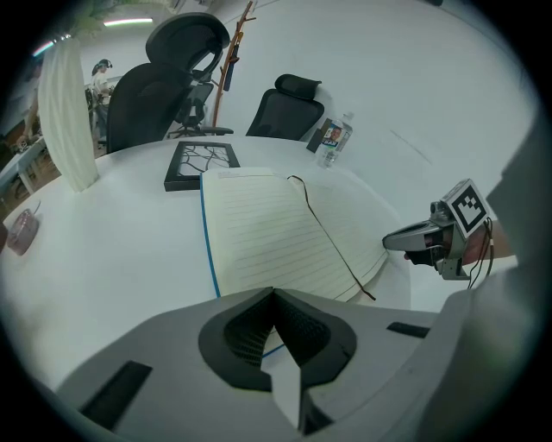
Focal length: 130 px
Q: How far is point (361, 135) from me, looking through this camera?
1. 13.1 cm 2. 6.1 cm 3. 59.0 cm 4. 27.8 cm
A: 3
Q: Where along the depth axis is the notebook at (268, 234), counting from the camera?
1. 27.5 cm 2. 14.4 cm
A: 2
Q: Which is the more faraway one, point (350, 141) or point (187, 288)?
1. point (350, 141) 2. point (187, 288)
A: 1
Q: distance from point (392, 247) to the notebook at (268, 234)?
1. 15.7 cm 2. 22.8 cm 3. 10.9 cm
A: 2
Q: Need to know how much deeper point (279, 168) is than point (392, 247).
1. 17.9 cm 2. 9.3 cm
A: 2
